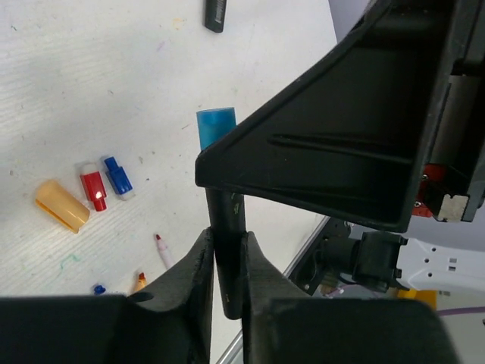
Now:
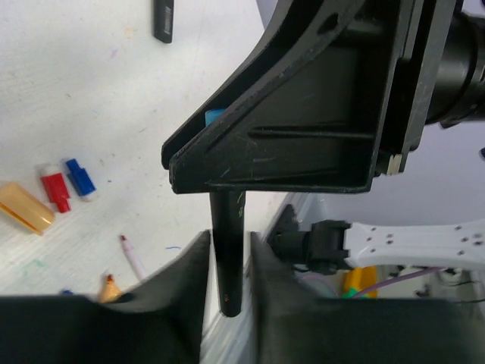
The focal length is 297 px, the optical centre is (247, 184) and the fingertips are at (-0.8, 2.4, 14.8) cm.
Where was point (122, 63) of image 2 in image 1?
[168, 56]
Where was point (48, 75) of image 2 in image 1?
[92, 71]
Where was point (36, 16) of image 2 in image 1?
[84, 11]
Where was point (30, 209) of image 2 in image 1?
[67, 207]
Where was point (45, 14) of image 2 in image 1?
[92, 8]
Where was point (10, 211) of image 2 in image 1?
[48, 209]
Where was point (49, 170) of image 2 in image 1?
[86, 169]
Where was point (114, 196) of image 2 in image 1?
[152, 195]
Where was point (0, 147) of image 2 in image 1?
[43, 145]
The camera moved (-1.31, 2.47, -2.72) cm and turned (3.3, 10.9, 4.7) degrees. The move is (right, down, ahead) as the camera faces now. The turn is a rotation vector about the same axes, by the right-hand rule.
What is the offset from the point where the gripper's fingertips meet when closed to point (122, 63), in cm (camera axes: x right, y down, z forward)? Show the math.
In image 1: (168, 56)
Lens distortion: small
Corrected for the turn = (168, 56) rotated by (-3.3, -10.9, -4.7) degrees = (96, 77)
Parallax in x = 96 − 122 = -26 px
Pixels from centre = 96 − 247 = -151 px
Depth = (focal length × move right − pixels from centre × move ahead) / parallax = (297 × (-1.31) − (-151) × (-2.72)) / (-26) = (-389.07 − 410.72) / (-26) = -799.79 / (-26) = 30.8 cm
Right of the camera ≈ -13.1 cm
Down from the camera ≈ -12.7 cm
From the fingertips = (right, down, depth) − fingertips = (-13.1, -12.7, 30.8) − (-0.8, 2.4, 14.8) = (-12.3, -15.1, 16.0) cm
Between the fingers? no
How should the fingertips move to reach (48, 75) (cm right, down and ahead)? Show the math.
In image 1: (92, 71)
Lens distortion: small
Corrected for the turn = (92, 71) rotated by (-3.3, -10.9, -4.7) degrees = (6, 94)
Parallax in x = 6 − 48 = -42 px
Pixels from centre = 6 − 247 = -241 px
Depth = (focal length × move right − pixels from centre × move ahead) / parallax = (297 × (-1.31) − (-241) × (-2.72)) / (-42) = (-389.07 − 655.52) / (-42) = -1044.59 / (-42) = 24.9 cm
Right of the camera ≈ -17.0 cm
Down from the camera ≈ -9.3 cm
From the fingertips = (right, down, depth) − fingertips = (-17.0, -9.3, 24.9) − (-0.8, 2.4, 14.8) = (-16.2, -11.7, 10.1) cm
Between the fingers? no
